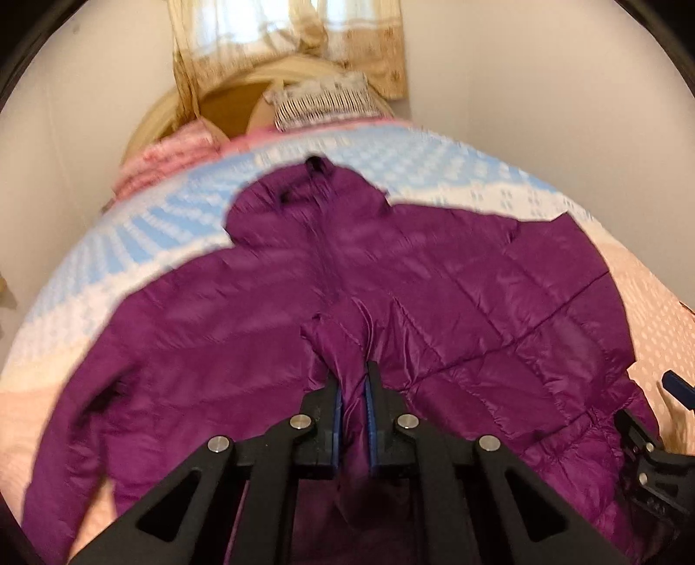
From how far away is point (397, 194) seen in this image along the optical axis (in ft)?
1.353

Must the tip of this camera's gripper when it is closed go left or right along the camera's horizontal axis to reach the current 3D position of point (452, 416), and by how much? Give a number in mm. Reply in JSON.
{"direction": "right", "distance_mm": 59}

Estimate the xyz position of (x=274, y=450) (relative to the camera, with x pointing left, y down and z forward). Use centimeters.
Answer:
(2.1, 4.1, 6.2)

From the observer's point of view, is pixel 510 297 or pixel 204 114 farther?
pixel 204 114

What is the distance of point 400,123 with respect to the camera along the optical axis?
99.1cm

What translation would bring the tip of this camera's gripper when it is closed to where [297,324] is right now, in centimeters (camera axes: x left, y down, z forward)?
(4.2, -1.4, 7.8)

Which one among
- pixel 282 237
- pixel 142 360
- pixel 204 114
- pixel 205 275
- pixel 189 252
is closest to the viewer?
pixel 142 360

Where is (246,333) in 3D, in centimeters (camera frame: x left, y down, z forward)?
(8.5, 2.8, 20.6)

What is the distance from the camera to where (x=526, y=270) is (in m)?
0.217

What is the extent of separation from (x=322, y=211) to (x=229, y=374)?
0.789 ft

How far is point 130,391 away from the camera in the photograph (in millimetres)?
162

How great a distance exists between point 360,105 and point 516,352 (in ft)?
4.791

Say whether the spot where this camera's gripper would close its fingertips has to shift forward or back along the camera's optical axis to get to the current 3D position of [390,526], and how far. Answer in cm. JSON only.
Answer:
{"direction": "back", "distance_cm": 3.8}

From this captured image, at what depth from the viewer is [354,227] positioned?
0.298 m

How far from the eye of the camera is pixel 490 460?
55 millimetres

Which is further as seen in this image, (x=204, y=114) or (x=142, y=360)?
(x=204, y=114)

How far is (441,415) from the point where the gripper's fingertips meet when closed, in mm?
63

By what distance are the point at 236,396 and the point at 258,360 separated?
33 millimetres

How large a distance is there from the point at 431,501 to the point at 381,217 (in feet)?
0.993

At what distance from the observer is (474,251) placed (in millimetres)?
249

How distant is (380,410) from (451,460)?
0.097ft

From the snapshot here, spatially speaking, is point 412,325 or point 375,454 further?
point 412,325

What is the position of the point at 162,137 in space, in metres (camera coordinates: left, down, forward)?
(1.156, -0.988, 1.110)

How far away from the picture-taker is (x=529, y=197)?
15.29 inches

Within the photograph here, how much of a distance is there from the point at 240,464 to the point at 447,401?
12.3 centimetres

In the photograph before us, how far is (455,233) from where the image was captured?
277 millimetres

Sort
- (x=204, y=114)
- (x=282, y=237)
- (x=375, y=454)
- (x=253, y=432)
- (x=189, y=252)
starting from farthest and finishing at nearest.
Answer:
1. (x=204, y=114)
2. (x=189, y=252)
3. (x=282, y=237)
4. (x=253, y=432)
5. (x=375, y=454)
